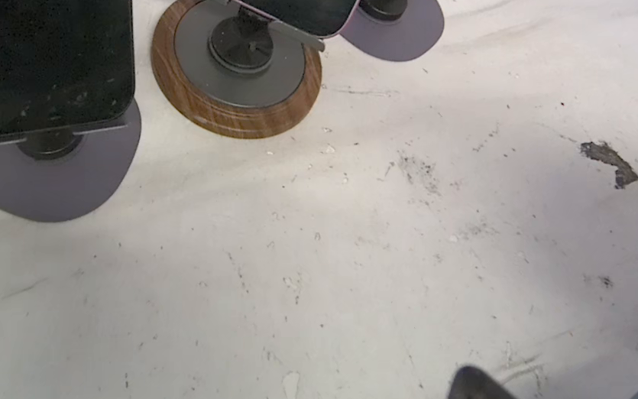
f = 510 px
> Which of the two, the spot at column 61, row 95 or the spot at column 97, row 181, is further from the camera?
the spot at column 97, row 181
> Who is nearer to the camera, the spot at column 186, row 317 or the spot at column 297, row 76?
the spot at column 186, row 317
> Looking at this photo, what's the depth of the spot at column 415, row 53?
12.8 in
> What's the 3D distance the spot at column 61, row 95 to the spot at column 609, row 106?
12.9 in
